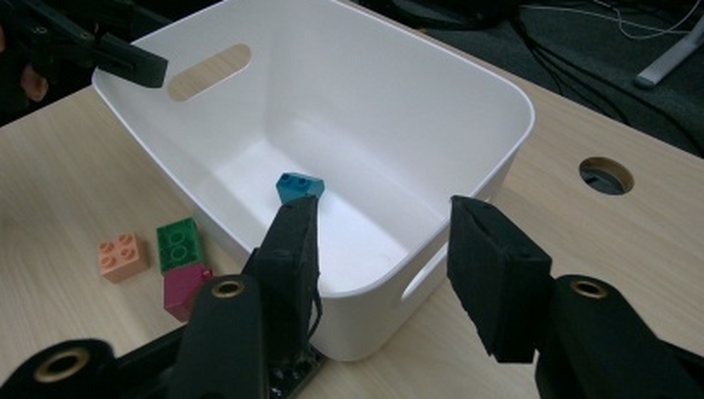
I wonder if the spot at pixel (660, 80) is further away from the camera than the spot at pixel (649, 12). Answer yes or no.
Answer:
no
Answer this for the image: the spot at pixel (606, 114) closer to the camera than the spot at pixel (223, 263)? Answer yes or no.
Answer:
no
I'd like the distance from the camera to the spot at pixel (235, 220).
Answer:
Approximately 34.8 cm.
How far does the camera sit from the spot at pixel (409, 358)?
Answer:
I'd say 27.5 cm.
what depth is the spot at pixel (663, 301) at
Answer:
29.3 cm, roughly.
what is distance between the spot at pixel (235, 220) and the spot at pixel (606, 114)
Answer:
About 144.0 cm apart.
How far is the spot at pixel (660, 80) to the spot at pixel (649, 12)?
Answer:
Just about 56.1 cm.
